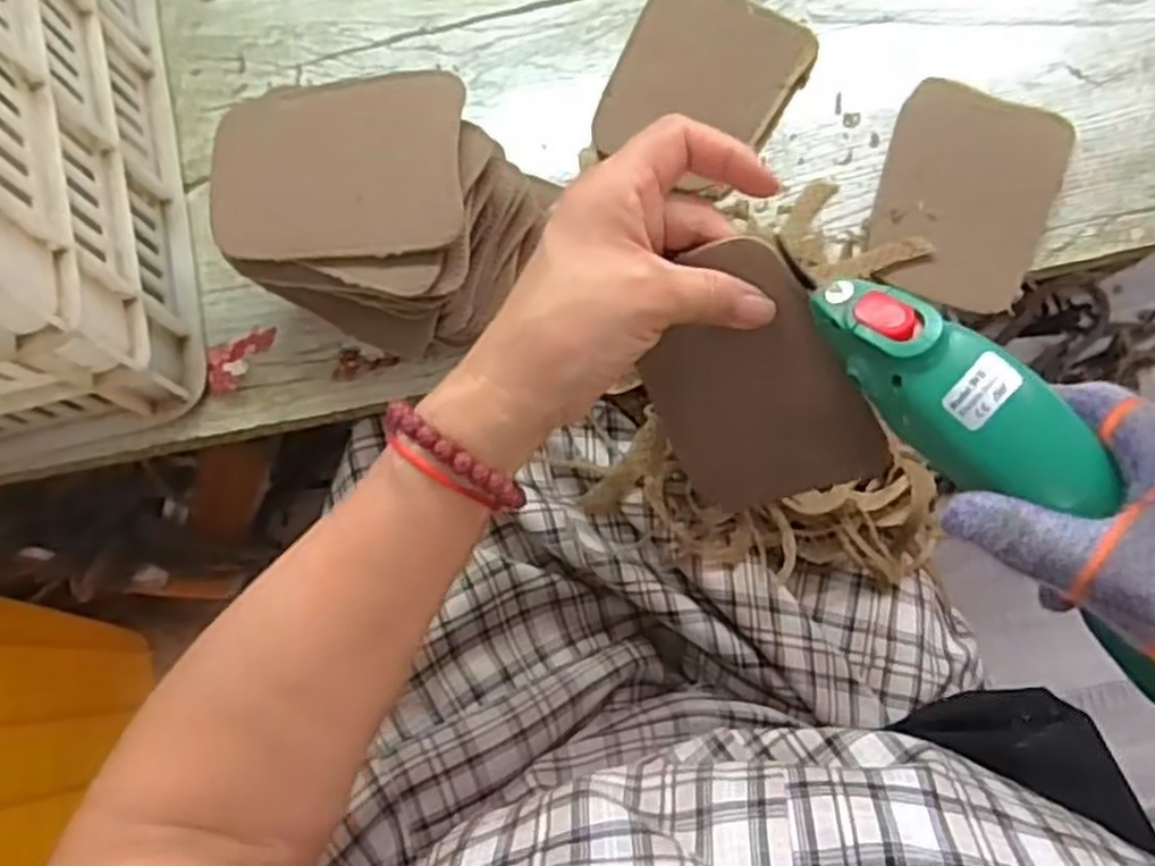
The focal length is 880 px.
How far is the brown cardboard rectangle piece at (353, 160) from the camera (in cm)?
38.6
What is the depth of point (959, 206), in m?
0.458
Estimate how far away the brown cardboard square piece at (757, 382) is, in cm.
36.4
